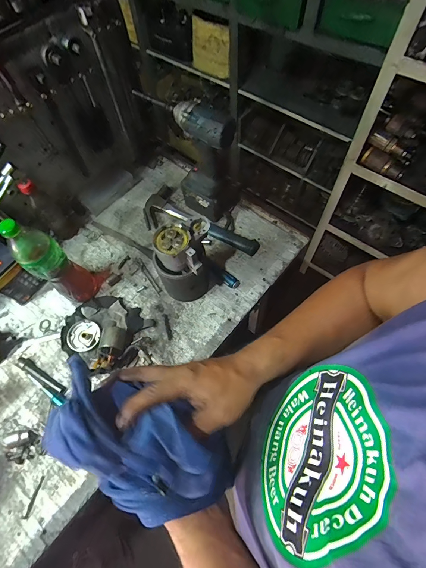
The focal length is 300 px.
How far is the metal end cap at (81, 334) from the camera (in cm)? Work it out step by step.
Opposite edges: (66, 336), (100, 336)
True size ≈ 8.0 cm
Size in the image = 100 − 66 = 34 px
Distance from the camera = focal length × true size / size in the image = 300 × 8.0 / 34 = 70.6 cm
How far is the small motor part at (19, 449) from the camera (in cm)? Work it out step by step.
Opposite edges: (2, 447), (40, 447)
True size ≈ 7.7 cm
Size in the image = 40 − 2 = 38 px
Distance from the camera = focal length × true size / size in the image = 300 × 7.7 / 38 = 60.8 cm
